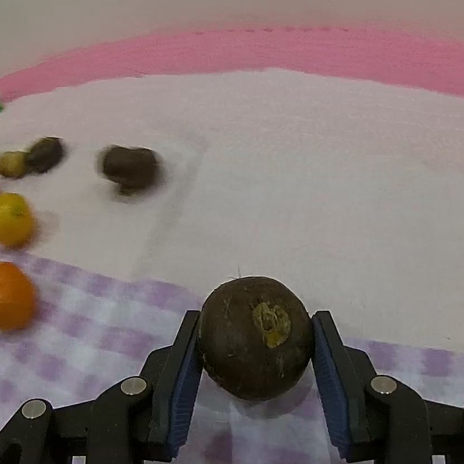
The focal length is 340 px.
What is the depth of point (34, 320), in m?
0.16
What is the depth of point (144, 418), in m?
0.07
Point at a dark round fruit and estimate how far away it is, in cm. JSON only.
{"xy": [254, 328], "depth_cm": 9.9}
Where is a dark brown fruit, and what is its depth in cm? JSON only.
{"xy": [134, 170], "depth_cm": 20.3}
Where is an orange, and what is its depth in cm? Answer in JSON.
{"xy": [4, 295], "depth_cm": 14.4}
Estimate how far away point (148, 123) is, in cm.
28.0
